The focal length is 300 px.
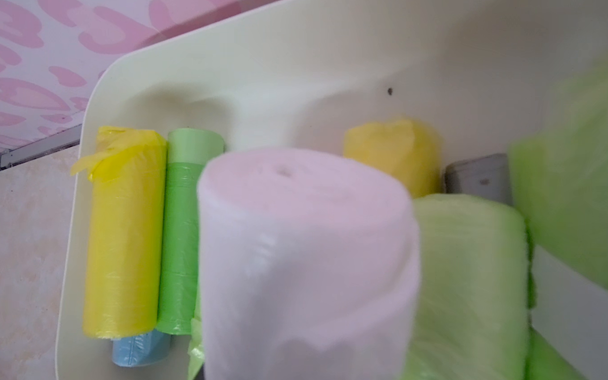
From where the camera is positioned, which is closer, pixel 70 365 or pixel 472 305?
pixel 472 305

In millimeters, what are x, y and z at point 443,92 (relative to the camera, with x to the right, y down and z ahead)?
(86, -57, 200)

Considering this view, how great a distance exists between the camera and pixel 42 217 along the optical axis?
376mm

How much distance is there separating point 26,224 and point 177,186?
1.162ft

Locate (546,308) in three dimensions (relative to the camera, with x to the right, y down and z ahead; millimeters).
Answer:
(75, 35, 101)

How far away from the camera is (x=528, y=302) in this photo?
111 mm

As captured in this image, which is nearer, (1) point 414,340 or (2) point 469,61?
(1) point 414,340

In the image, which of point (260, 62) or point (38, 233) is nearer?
point (260, 62)

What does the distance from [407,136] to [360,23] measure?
0.065m

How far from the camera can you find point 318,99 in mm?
233

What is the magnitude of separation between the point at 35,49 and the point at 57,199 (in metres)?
0.194

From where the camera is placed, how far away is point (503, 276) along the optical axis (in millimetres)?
109

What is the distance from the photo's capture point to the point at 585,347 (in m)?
0.096

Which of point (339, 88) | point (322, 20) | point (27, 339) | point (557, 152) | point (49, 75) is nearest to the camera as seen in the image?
point (557, 152)

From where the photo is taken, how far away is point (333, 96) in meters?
0.228

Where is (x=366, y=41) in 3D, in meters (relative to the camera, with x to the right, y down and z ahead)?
(0.036, -0.083, 0.187)

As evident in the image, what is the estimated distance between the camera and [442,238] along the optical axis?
4.46 inches

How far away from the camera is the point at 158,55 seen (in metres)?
0.208

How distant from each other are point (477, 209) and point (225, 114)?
0.206 meters

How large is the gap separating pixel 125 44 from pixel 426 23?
0.241 meters

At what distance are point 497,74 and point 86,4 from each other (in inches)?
11.08

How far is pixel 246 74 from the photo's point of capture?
226mm

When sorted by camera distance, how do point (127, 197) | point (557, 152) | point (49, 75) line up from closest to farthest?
1. point (557, 152)
2. point (127, 197)
3. point (49, 75)
